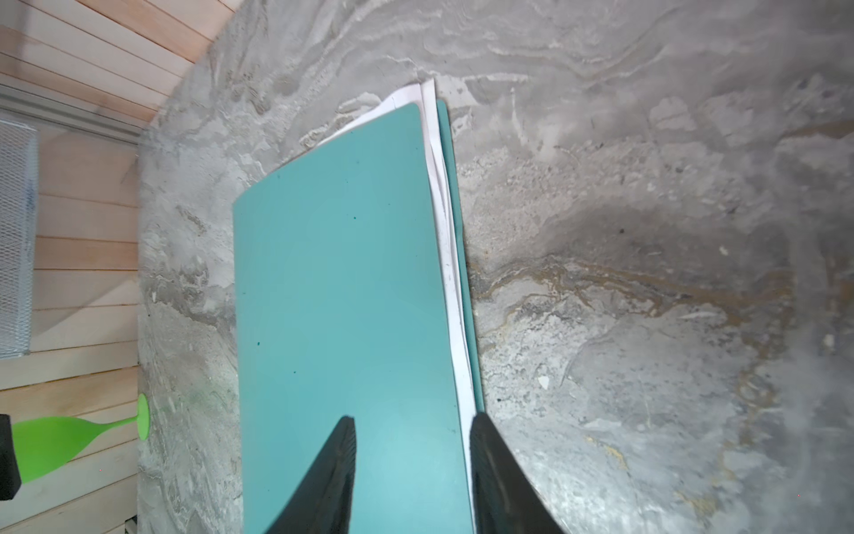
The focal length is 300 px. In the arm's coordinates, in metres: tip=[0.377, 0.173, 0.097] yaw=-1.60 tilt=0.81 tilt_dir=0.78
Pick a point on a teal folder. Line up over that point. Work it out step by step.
Teal folder: at (342, 321)
Going straight down, the gripper lands at: (497, 369)
Gap right in the picture ≈ -0.119 m
Gap up in the picture ≈ 0.017 m
Picture right, in the arm's axes = (cos(yaw), sin(yaw)) = (cos(-1.60), sin(-1.60)) = (-0.029, -1.000)
Picture up, in the arm's axes = (-sin(yaw), cos(yaw)) = (1.000, -0.029)
Move = gap right × picture right + gap up × picture up = -0.119 × (-0.029, -1.000) + 0.017 × (1.000, -0.029) = (0.020, 0.119) m
New position = tip + move = (0.377, 0.173) + (0.020, 0.119) = (0.397, 0.292) m
Distance to move = √(0.020² + 0.119²) = 0.121 m
Lined up before moving (within 0.02 m)? 0.121 ≥ 0.02, so no
